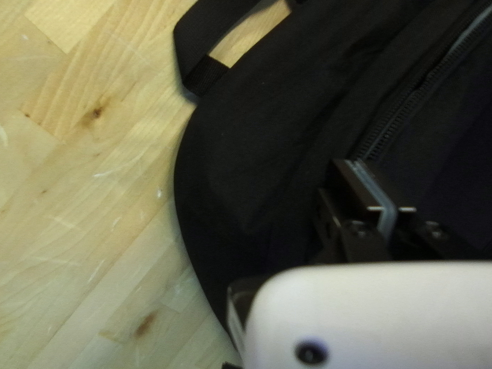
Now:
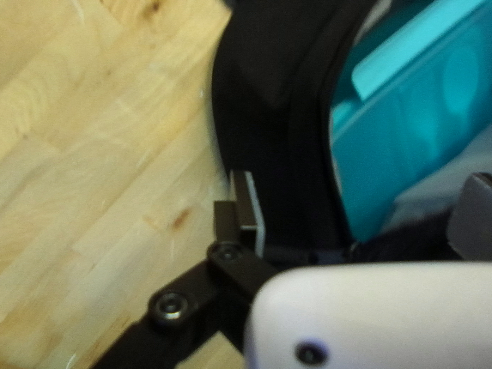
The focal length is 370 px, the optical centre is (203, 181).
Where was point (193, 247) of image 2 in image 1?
[162, 350]
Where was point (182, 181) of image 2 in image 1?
[143, 287]
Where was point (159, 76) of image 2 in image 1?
[107, 184]
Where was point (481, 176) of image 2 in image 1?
moved
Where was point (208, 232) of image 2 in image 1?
[177, 331]
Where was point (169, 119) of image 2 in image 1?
[123, 226]
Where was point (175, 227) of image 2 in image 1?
[138, 335]
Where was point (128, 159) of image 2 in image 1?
[76, 277]
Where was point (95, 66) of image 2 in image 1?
[26, 187]
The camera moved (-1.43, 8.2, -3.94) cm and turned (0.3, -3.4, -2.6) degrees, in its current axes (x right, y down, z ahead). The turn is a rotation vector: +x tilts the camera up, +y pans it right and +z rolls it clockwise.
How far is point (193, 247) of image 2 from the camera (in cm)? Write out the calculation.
In image 1: (162, 350)
Lens distortion: small
With the camera's turn undone = (162, 350) rotated by (-0.3, 3.4, 2.6) degrees = (176, 350)
Shift in y = 350 - 247 = 103 px
Pixels from centre = 350 - 181 = 169 px
Depth = (focal length * move down - pixels from centre * move ahead) / shift = (370 * 8.2 - 169 * (-3.94)) / 103 = (3034 - (-665.86)) / 103 = 3699.86 / 103 = 35.9 cm
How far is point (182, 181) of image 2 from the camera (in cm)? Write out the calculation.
In image 1: (143, 287)
Lens distortion: small
With the camera's turn undone = (143, 287) rotated by (-0.3, 3.4, 2.6) degrees = (161, 286)
Shift in y = 286 - 181 = 105 px
Pixels from centre = 286 - 181 = 105 px
Depth = (focal length * move down - pixels from centre * move ahead) / shift = (370 * 8.2 - 105 * (-3.94)) / 105 = (3034 - (-413.7)) / 105 = 3447.7 / 105 = 32.8 cm
